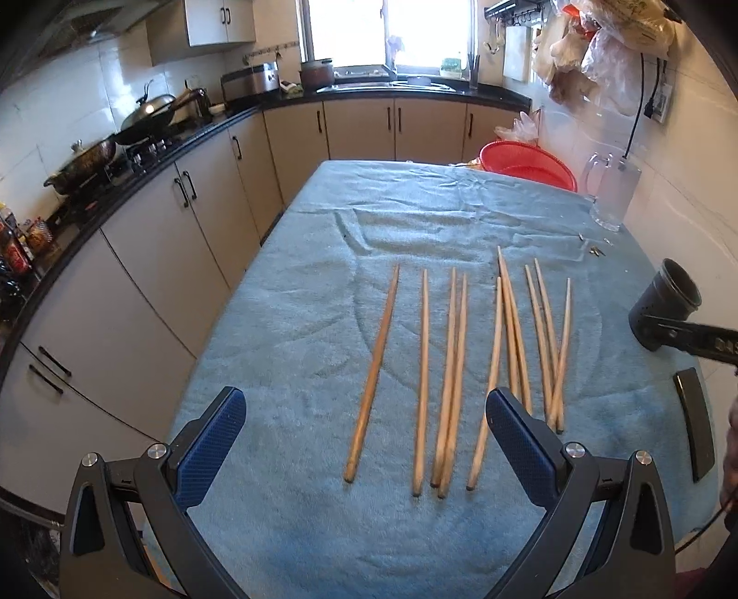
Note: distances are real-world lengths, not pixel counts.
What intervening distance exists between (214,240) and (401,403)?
116.0 cm

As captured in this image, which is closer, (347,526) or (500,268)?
(347,526)

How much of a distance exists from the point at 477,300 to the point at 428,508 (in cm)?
21.7

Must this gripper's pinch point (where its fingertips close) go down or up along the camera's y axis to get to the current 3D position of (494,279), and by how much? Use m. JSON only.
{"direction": "up", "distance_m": 0.068}

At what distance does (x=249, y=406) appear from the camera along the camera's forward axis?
226 mm

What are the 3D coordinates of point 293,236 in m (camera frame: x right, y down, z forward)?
(-0.103, -0.100, 0.383)

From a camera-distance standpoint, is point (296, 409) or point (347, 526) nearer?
point (347, 526)

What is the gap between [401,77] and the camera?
134.9cm

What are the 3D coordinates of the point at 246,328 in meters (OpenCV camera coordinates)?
(-0.127, 0.022, 0.281)

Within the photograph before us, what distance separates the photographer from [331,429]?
21.4 centimetres

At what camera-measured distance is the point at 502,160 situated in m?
0.839

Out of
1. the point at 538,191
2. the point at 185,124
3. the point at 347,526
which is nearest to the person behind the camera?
the point at 347,526

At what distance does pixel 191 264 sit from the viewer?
3.119ft

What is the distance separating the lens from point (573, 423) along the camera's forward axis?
197 mm

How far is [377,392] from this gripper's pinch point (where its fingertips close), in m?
0.111

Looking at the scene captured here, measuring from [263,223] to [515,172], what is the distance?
1.326 metres

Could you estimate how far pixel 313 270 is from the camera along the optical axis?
1.104ft

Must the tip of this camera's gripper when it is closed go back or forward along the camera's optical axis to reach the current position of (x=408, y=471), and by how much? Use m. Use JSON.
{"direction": "forward", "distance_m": 0.058}

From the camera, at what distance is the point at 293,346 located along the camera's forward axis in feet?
0.874

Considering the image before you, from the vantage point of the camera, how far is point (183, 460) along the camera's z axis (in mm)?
61

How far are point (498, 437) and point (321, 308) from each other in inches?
9.12

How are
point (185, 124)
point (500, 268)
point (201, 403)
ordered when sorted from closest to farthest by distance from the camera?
point (201, 403)
point (500, 268)
point (185, 124)

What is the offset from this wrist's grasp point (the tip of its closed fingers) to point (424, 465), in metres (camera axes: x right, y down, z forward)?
(0.044, 0.086, 0.059)

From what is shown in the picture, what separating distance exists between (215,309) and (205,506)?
1137 millimetres

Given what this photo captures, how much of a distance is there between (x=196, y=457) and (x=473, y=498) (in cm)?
19.5

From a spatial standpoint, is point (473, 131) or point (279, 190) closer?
point (473, 131)

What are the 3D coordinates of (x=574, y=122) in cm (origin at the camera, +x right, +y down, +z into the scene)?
(77.4, -69.0, 66.7)
